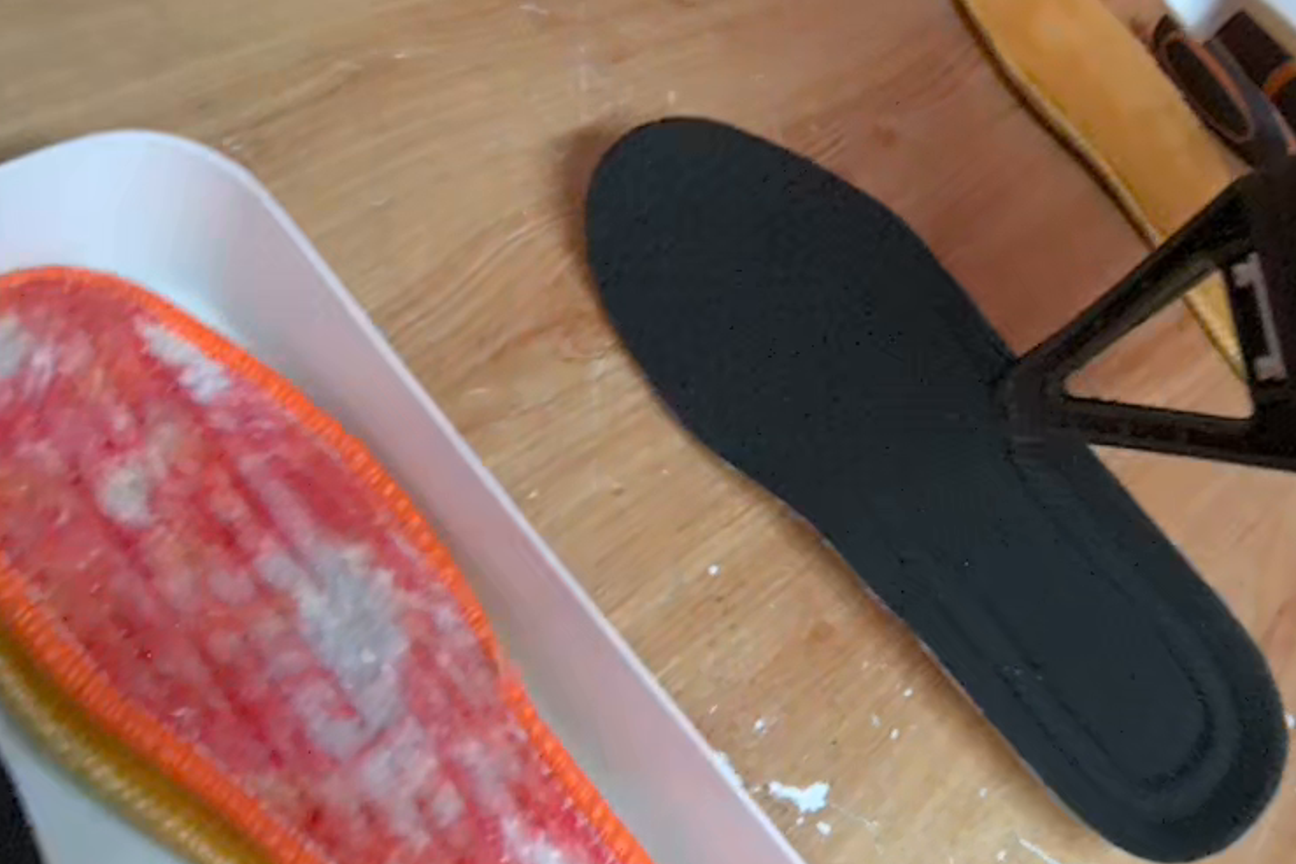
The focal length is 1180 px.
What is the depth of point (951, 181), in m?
0.409
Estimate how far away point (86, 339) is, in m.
0.237
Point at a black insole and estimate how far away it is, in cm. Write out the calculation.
Pixel: (793, 318)
Opposite edges: (615, 145), (1266, 796)
Size in the image = sqrt((1266 - 615)^2 + (796 - 145)^2) = 921 px
Physical size ≈ 26.1 cm
Depth = focal length * physical size / size in the image = 1180 * 26.1 / 921 = 33.4 cm
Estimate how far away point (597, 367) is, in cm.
31.3
